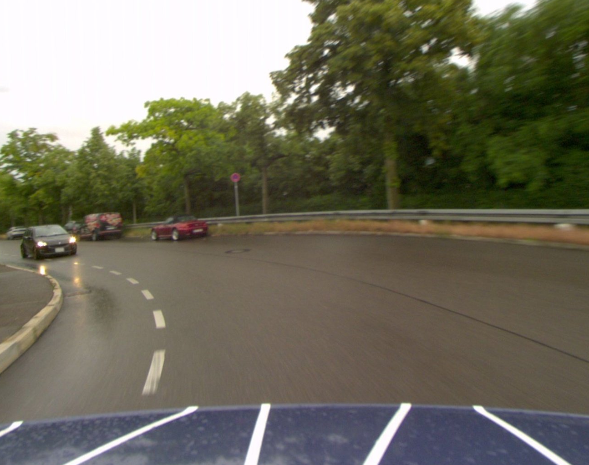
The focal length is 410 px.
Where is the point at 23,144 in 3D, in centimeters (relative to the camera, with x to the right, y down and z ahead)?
(-3084, -999, 4437)

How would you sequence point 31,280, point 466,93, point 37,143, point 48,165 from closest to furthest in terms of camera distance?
point 31,280
point 466,93
point 48,165
point 37,143

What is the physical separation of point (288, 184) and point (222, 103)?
252 inches

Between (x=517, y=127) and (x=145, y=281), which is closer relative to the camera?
(x=145, y=281)

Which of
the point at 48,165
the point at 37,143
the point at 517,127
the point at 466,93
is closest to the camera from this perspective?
the point at 517,127

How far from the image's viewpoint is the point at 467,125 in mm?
14000

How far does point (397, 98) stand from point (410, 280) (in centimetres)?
915

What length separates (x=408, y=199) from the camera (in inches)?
725

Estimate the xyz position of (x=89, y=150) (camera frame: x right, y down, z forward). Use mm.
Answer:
(-17080, -6768, 32768)

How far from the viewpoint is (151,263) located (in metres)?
13.0

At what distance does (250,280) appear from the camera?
29.5 feet

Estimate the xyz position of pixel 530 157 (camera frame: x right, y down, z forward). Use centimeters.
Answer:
(698, -227, 1275)

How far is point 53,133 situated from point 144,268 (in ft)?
142

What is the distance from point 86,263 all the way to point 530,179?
14.8m

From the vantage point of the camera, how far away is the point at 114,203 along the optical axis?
3544 centimetres

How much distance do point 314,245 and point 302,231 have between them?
10.9 feet

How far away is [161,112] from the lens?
22295mm

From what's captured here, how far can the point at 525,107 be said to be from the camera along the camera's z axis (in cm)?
1377

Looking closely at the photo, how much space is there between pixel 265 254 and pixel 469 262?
5822mm

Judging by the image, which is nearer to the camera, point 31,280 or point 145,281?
point 145,281

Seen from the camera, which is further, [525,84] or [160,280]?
[525,84]

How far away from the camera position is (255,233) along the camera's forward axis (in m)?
19.3

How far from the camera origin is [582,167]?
12811mm
